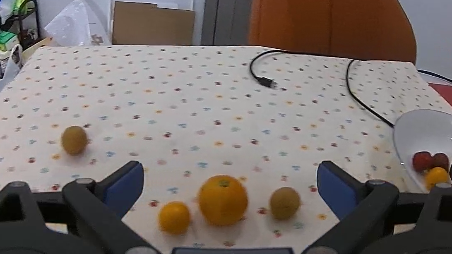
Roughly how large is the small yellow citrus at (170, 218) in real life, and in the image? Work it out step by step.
True size ≈ 2.4 cm
Edges: (157, 218), (191, 218)
Apparent size = 191 − 157 = 34 px
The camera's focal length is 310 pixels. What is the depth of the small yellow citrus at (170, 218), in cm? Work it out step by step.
Distance = focal length × true size ÷ apparent size = 310 × 2.4 ÷ 34 = 21.9 cm
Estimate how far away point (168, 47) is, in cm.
48.5
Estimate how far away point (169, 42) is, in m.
1.651
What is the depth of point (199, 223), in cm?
22.5
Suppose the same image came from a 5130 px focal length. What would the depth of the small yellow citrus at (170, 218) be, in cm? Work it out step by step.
Distance = focal length × true size ÷ apparent size = 5130 × 2.4 ÷ 34 = 362.1 cm
